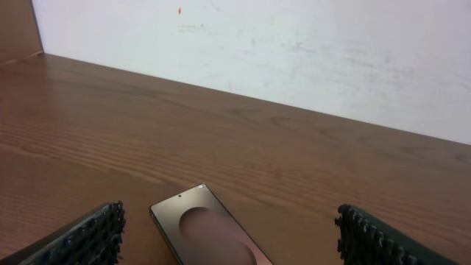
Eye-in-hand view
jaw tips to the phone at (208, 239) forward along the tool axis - 10.9 cm.
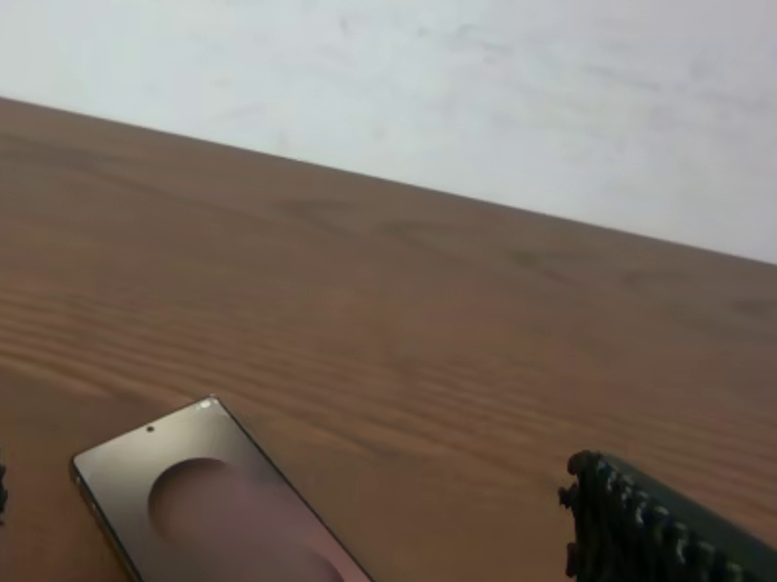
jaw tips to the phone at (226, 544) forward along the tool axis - 10.9 cm.
